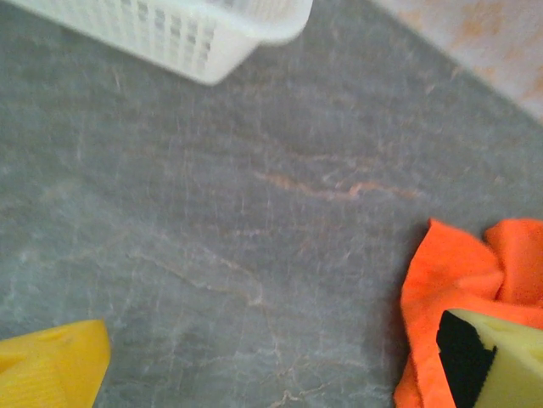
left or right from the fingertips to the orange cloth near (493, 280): right
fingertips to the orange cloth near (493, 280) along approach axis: 175 mm
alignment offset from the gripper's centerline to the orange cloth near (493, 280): 202 mm right, then 121 mm down
